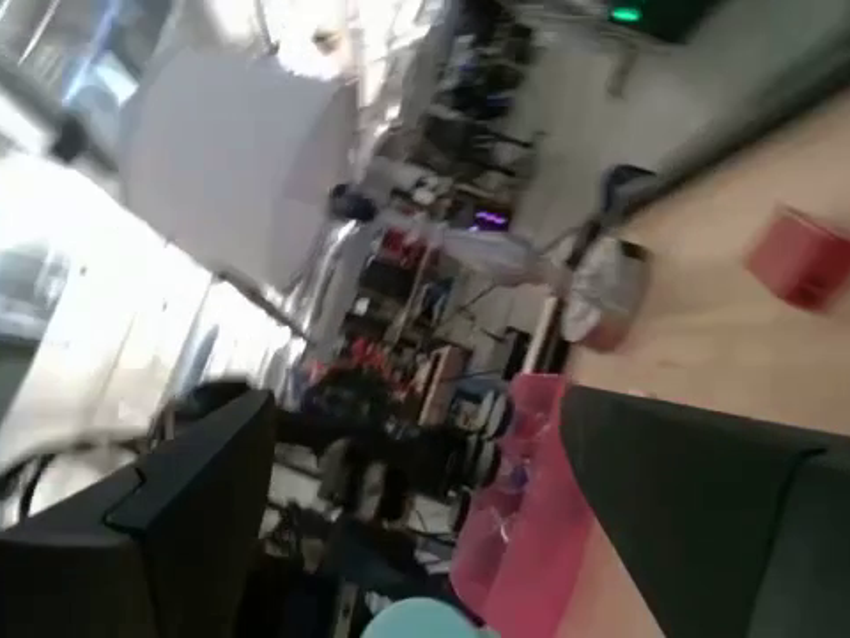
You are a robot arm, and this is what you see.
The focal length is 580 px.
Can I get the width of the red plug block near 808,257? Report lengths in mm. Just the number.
53

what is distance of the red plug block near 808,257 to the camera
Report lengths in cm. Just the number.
32.5

